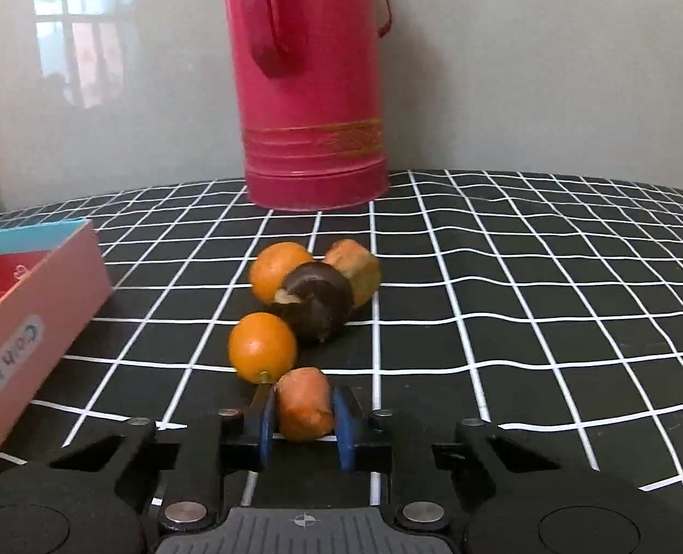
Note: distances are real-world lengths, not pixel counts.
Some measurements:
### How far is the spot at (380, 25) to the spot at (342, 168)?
0.189 meters.

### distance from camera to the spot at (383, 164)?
0.385 meters.

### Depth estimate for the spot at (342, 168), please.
0.351 meters.

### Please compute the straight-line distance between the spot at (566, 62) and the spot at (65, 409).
0.601 meters.

